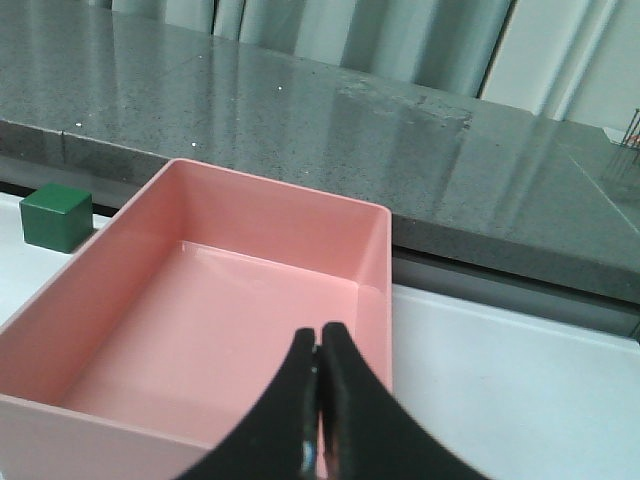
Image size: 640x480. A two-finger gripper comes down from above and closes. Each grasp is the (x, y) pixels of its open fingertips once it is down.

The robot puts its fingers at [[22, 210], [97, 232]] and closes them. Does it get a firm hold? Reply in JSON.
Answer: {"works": true}

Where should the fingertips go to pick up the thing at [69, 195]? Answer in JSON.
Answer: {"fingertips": [[17, 221], [79, 236]]}

